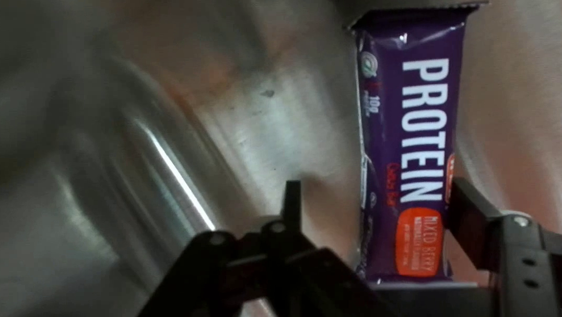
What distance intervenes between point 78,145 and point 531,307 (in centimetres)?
18.6

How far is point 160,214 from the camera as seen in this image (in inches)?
7.34

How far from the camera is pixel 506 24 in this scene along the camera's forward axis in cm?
14.6

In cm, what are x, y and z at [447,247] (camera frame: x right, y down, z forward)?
(8.1, 4.4, 18.2)

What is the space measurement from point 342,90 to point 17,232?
17.7cm

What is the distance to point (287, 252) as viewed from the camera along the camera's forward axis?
106 mm

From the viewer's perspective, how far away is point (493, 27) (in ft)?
0.483

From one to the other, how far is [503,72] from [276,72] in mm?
95

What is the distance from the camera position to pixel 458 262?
184 mm

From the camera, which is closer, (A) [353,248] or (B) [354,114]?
(B) [354,114]

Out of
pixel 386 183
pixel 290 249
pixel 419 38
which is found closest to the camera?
pixel 290 249

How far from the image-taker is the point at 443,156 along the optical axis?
0.473 ft

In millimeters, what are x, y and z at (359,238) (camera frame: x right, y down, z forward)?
(39, 39, 186)

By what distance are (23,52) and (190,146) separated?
8.2 cm

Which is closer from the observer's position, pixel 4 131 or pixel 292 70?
pixel 292 70

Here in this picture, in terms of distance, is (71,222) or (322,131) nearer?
(322,131)

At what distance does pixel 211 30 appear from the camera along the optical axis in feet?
0.528

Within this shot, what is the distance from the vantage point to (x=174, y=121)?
17.2 cm

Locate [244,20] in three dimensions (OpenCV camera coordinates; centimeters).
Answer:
(-1.5, -5.7, 15.8)

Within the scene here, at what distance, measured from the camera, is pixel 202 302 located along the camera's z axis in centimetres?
9.2

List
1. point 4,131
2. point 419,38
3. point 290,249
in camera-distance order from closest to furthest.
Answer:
point 290,249, point 419,38, point 4,131

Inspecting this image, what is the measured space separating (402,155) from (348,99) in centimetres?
3.5

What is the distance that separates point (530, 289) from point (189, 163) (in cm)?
13.7
